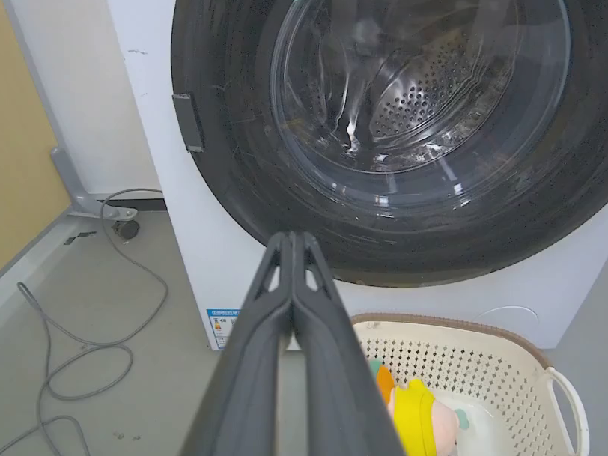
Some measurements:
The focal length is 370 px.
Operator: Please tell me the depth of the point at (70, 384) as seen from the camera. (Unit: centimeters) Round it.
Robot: 69 cm from the camera.
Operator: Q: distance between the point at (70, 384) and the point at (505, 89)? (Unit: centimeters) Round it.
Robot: About 87 cm, straight-line.
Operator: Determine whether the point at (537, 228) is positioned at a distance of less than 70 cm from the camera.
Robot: yes
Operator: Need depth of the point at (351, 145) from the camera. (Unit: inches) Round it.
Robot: Roughly 19 in from the viewpoint.
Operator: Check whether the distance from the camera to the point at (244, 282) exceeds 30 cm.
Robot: yes
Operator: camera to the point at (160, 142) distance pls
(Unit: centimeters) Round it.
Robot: 44 cm.
